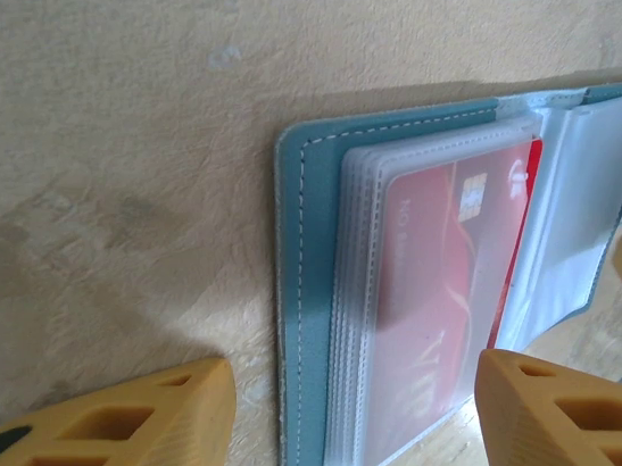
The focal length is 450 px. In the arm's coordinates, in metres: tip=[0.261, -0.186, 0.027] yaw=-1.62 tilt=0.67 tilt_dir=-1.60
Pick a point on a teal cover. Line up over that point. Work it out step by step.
Teal cover: pixel (301, 281)
Where the gripper would land: (333, 354)
Error right in the picture ≈ -0.005 m
Error up in the picture ≈ 0.020 m
Picture right, in the arm's axes = (cos(yaw), sin(yaw)) = (cos(-1.62), sin(-1.62)) = (-0.049, -0.999)
Picture up, in the arm's axes = (-sin(yaw), cos(yaw)) = (0.999, -0.049)
Move = error right * picture right + error up * picture up = -0.005 * (-0.049, -0.999) + 0.020 * (0.999, -0.049) = (0.020, 0.004) m
New position = tip + move = (0.261, -0.186) + (0.020, 0.004) = (0.281, -0.182) m
Length of the move = sqrt(0.020^2 + 0.004^2) = 0.02040 m
Already lined up (within 0.02 m)? 0.02040 >= 0.02, so no
